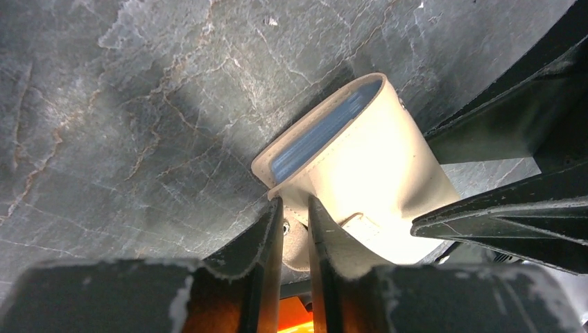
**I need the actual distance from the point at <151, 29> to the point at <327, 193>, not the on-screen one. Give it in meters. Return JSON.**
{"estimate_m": 0.093}

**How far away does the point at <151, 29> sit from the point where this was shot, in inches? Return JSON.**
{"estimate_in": 4.0}

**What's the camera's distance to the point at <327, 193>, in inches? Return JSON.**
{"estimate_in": 5.4}

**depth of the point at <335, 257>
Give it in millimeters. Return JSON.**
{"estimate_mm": 78}

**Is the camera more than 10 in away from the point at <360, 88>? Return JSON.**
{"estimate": false}

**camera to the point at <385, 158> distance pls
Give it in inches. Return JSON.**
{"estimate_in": 5.3}

